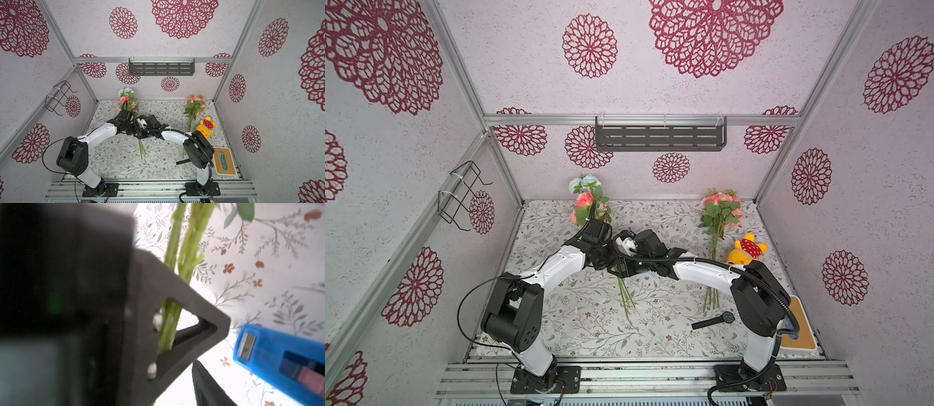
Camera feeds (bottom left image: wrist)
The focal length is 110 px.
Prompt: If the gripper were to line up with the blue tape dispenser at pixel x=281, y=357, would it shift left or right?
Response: right

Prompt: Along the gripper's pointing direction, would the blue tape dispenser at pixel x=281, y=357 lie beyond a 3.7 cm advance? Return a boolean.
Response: False

